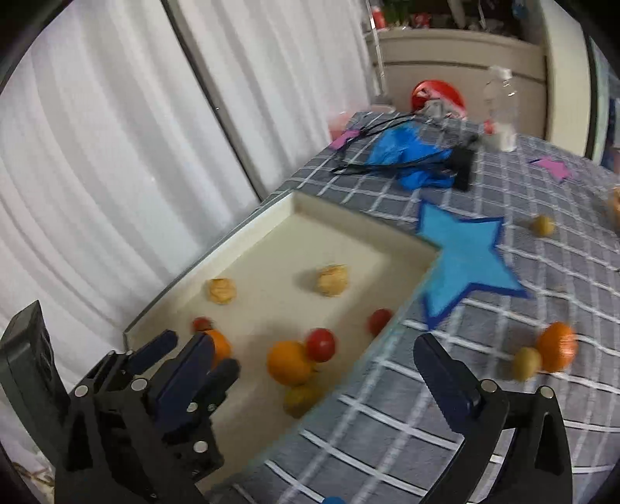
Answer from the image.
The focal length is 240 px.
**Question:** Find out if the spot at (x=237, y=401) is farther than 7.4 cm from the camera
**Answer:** Yes

